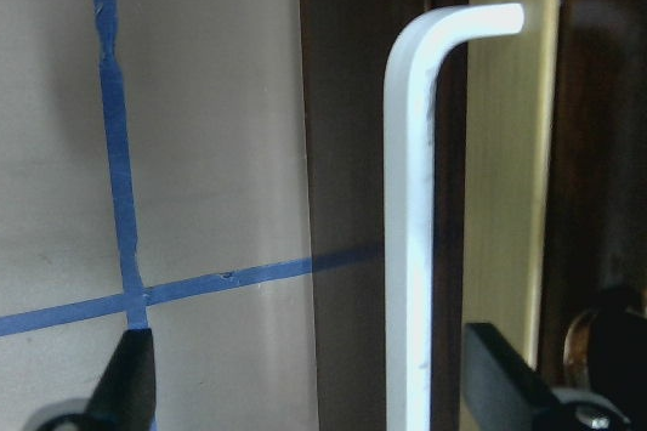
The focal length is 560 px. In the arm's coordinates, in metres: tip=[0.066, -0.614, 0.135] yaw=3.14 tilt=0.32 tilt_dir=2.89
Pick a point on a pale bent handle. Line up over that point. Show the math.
Pale bent handle: pixel (409, 214)
Where the gripper would land: (203, 205)
Error right in the image ~ 0.021 m
Error up in the image ~ 0.042 m
Image right, in the arm's axes = (cos(yaw), sin(yaw)) = (cos(3.14), sin(3.14)) = (-1.000, 0.002)
Image up, in the arm's axes = (-sin(yaw), cos(yaw)) = (-0.002, -1.000)
Move = error right * image right + error up * image up = 0.021 * (-1.000, 0.002) + 0.042 * (-0.002, -1.000) = (-0.021, -0.042) m
Goal = tip + move = (0.066, -0.614) + (-0.021, -0.042) = (0.045, -0.656) m
Distance to move = sqrt((-0.021)**2 + (-0.042)**2) = 0.047 m
Lined up before the move (within 0.02 m)? 0.047 >= 0.02, so no
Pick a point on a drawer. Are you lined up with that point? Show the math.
Drawer: pixel (599, 115)
Where the gripper would land: (203, 205)
Error right in the image ~ 0.057 m
Error up in the image ~ 0.067 m
Image right, in the arm's axes = (cos(yaw), sin(yaw)) = (cos(3.14), sin(3.14)) = (-1.000, 0.002)
Image up, in the arm's axes = (-sin(yaw), cos(yaw)) = (-0.002, -1.000)
Move = error right * image right + error up * image up = 0.057 * (-1.000, 0.002) + 0.067 * (-0.002, -1.000) = (-0.057, -0.067) m
Goal = tip + move = (0.066, -0.614) + (-0.057, -0.067) = (0.009, -0.681) m
Distance to move = sqrt((-0.057)**2 + (-0.067)**2) = 0.088 m
Lined up (within 0.02 m)? 0.088 >= 0.02, so no
